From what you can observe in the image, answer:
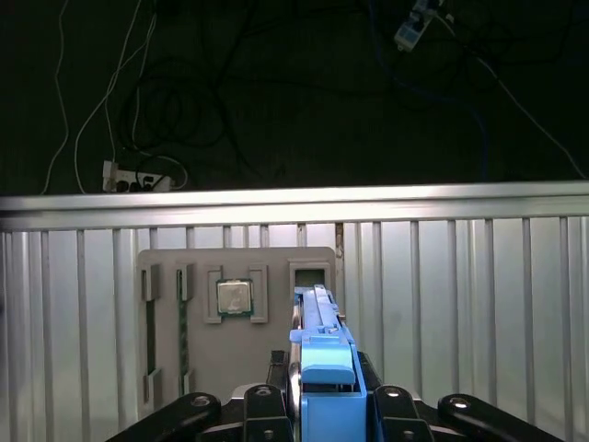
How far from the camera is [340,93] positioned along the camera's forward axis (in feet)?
4.01

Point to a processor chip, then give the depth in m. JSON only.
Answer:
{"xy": [233, 296], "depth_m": 0.368}

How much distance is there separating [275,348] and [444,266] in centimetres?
19.9

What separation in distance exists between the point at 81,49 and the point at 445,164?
4.318 feet

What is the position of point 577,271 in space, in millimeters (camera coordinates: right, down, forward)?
(302, 48, 384)

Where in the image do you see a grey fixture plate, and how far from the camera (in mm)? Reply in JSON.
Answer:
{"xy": [235, 340], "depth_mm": 380}

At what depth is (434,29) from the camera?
121.3 centimetres

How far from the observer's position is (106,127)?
4.080 ft

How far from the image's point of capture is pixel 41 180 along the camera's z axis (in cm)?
124.4

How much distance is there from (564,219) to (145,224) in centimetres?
44.8

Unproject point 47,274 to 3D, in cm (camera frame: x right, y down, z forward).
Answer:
(-26.9, 5.3, 39.2)

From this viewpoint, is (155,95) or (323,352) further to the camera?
(155,95)

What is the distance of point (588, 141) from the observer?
1217 millimetres

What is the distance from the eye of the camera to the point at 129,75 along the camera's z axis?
1.24 metres

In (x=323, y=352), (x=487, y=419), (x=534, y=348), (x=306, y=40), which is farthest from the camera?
(x=306, y=40)

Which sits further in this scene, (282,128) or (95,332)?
(282,128)

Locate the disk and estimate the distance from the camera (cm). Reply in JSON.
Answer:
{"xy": [324, 354], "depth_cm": 12.4}

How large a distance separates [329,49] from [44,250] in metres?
1.10

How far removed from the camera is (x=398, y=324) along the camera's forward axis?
38.7 cm

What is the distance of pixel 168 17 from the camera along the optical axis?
48.74 inches
